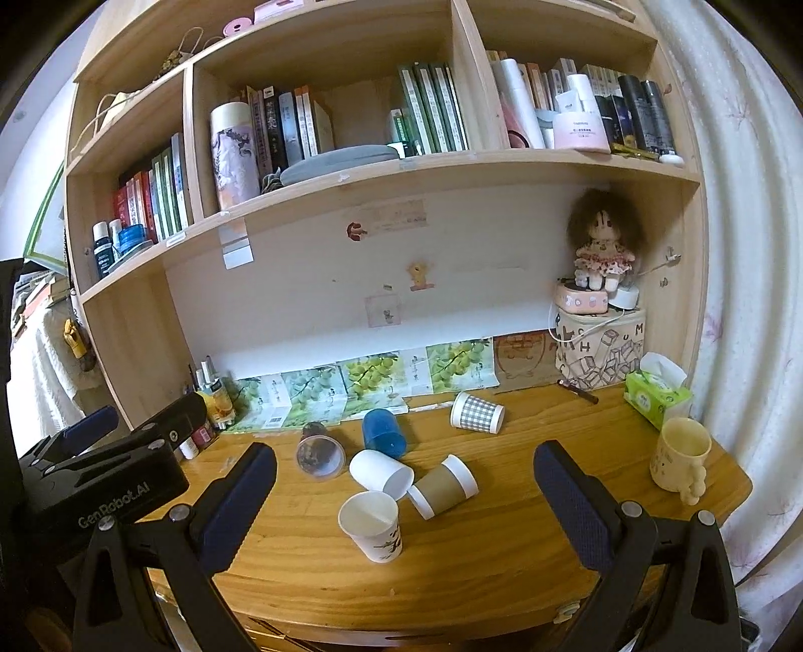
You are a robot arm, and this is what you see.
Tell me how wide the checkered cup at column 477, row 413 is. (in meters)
0.060 m.
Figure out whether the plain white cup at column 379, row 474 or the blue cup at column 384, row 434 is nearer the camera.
The plain white cup.
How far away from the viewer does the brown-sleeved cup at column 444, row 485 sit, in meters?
0.390 m.
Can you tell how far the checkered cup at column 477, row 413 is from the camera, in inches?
21.1 in.
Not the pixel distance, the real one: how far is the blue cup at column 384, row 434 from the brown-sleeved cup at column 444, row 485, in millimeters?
158 mm.
